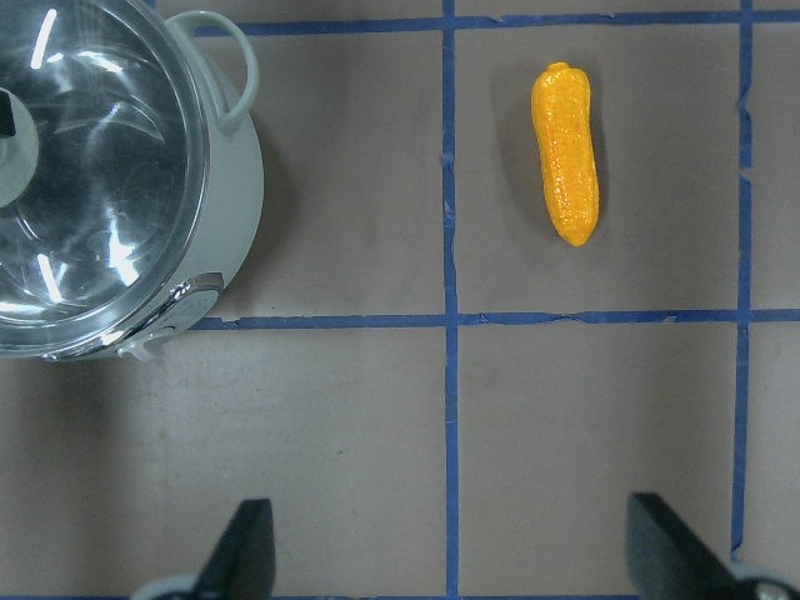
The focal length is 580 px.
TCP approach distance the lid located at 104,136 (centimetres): 24.3
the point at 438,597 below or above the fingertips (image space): below
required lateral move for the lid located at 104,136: left
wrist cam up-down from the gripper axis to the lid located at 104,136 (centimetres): up 14.6
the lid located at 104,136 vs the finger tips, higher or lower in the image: higher
